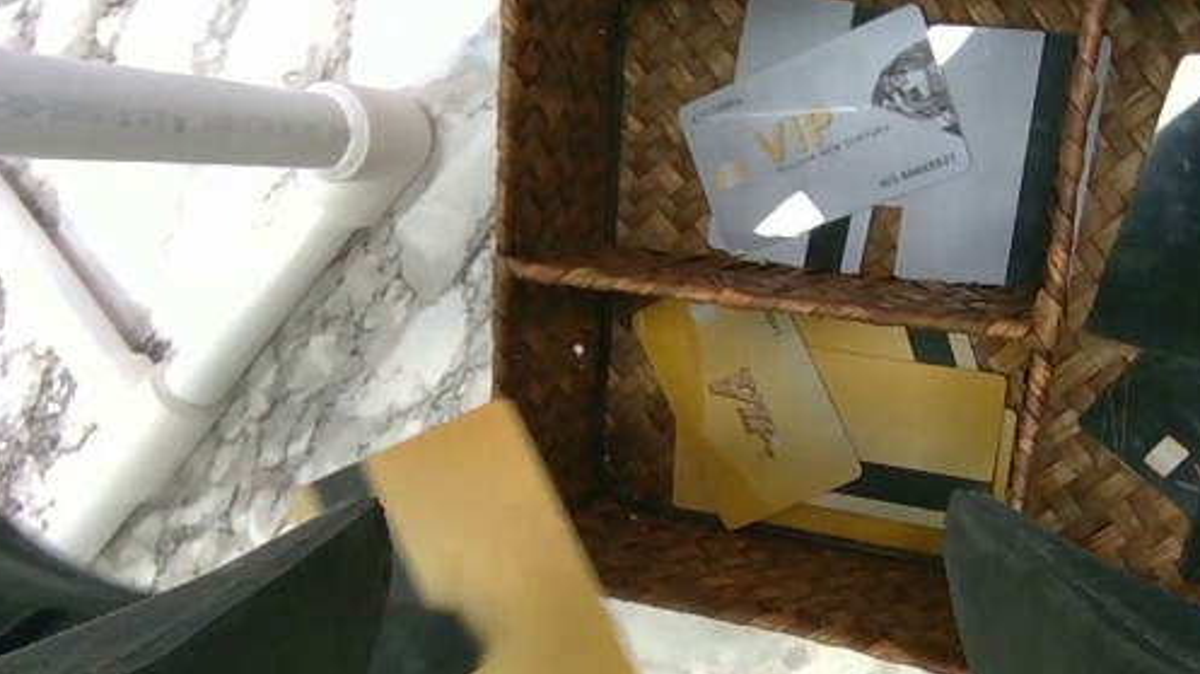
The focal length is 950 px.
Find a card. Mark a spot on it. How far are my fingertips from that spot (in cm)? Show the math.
Where the fingertips would meet: pixel (663, 515), depth ≈ 14.9 cm
Card: pixel (740, 382), depth ≈ 33.3 cm
Ahead = object depth - fingertip depth = 33.3 - 14.9 = 18.4 cm
Right of the fingertips ≈ 1.9 cm
Down from the fingertips ≈ -2.2 cm
Total distance = √(ahead² + right² + down²) = √(18.4² + 1.9² + (-2.2)²) = 18.6 cm
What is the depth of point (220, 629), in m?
0.094
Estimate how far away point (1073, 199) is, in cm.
21.9
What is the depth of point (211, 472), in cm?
44.0
